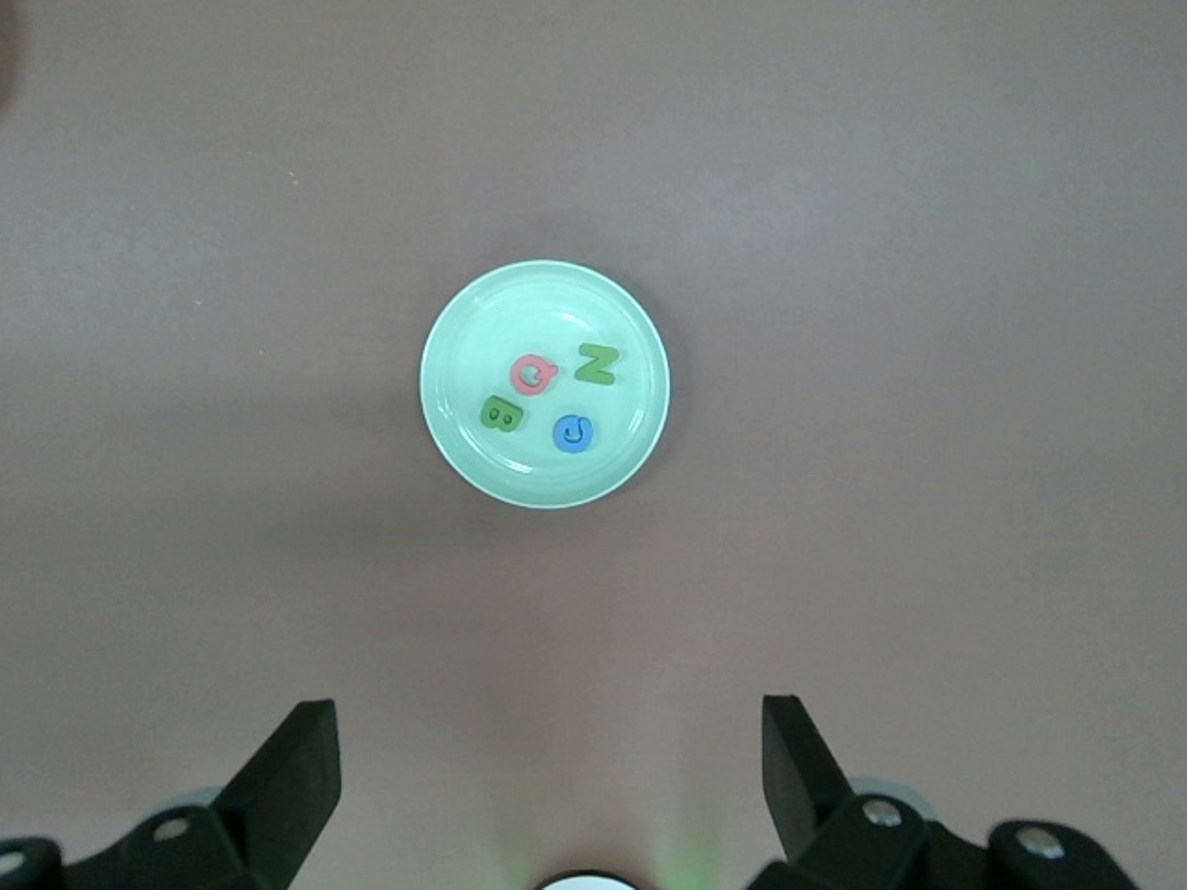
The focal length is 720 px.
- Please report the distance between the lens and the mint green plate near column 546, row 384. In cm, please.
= 58.8
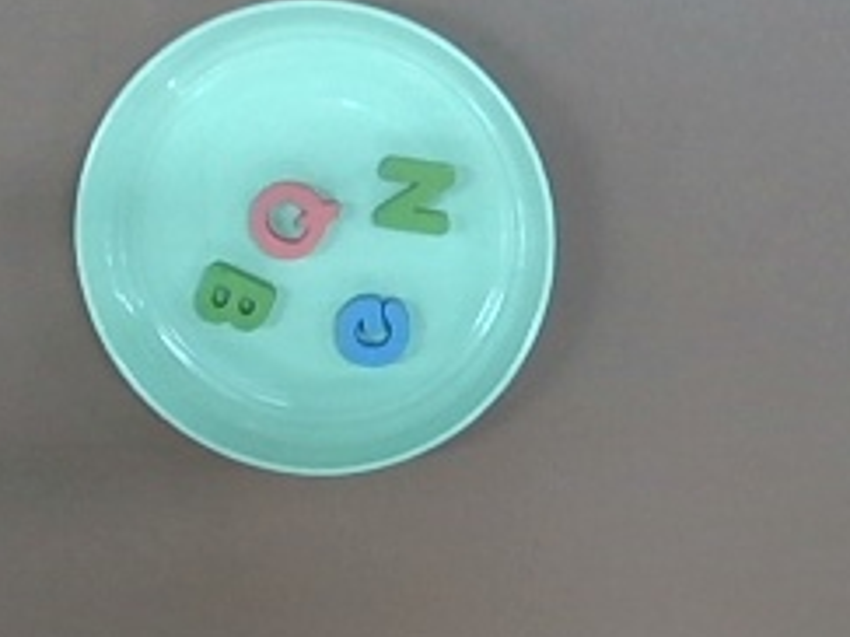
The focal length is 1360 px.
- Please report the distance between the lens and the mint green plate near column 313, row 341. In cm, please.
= 59.2
